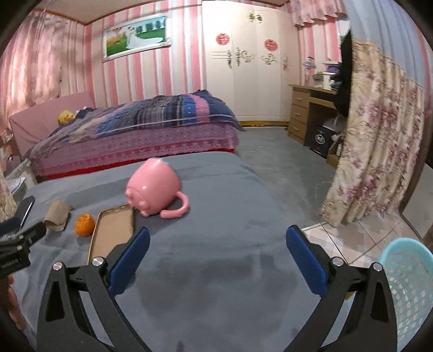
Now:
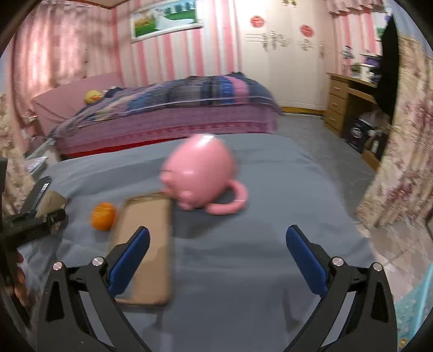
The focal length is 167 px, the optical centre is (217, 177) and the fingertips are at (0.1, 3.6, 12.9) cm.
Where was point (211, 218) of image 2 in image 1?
[163, 221]
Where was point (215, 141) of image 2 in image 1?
[162, 163]
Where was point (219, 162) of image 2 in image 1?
[167, 179]
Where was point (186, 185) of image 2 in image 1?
[142, 198]
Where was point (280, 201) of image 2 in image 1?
[216, 206]
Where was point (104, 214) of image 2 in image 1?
[85, 222]
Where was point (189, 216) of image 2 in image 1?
[146, 220]
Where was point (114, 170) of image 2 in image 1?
[89, 190]
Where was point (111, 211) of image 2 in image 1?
[90, 219]
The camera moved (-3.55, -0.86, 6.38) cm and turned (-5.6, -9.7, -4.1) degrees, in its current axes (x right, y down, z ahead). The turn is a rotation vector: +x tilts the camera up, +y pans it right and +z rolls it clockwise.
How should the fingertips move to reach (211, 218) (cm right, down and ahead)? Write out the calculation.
In image 1: (163, 221)
Lens distortion: too large to triangulate
Depth ≈ 18.3 cm
Right of the camera = (x - centre x) × depth / focal length = (211 - 217) × 18.3 / 167 = -0.7 cm
Down from the camera = (y - centre y) × depth / focal length = (218 - 177) × 18.3 / 167 = 4.5 cm
From the fingertips = (right, down, depth) - fingertips = (-0.7, 4.5, 18.3) - (0.1, 3.6, 12.9) = (-0.8, 0.9, 5.4) cm
If I closed now, would that point be between the fingertips? no
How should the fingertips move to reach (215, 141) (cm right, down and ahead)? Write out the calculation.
In image 1: (162, 163)
Lens distortion: too large to triangulate
Depth ≈ 18.3 cm
Right of the camera ≈ -0.2 cm
Down from the camera ≈ -4.1 cm
From the fingertips = (right, down, depth) - fingertips = (-0.2, -4.1, 18.3) - (0.1, 3.6, 12.9) = (-0.3, -7.7, 5.4) cm
If I closed now, would that point be between the fingertips? no
